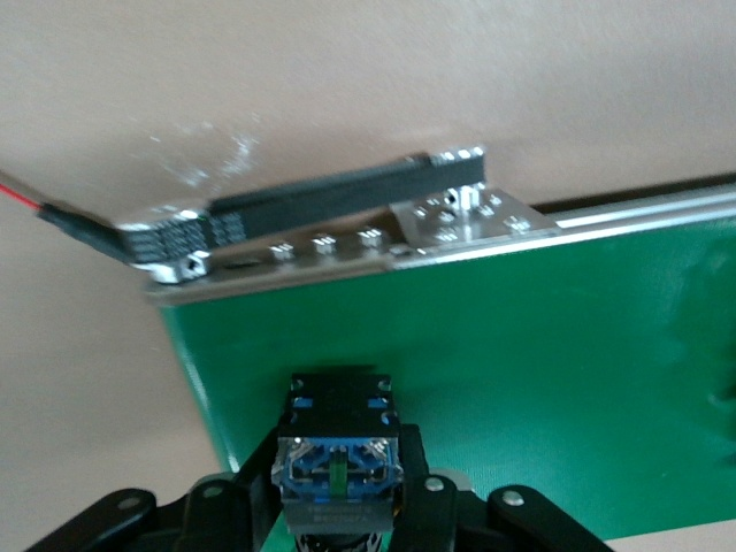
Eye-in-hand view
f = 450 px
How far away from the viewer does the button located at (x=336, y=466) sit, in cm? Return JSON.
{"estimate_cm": 12.2}

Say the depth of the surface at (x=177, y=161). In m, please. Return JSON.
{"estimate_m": 0.187}

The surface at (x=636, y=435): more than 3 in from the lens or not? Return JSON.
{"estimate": true}

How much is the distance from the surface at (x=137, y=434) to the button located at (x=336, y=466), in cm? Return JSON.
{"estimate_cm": 17.2}

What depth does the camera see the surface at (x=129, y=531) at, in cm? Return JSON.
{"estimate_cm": 9.9}

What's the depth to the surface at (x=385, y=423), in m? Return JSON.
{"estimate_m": 0.127}

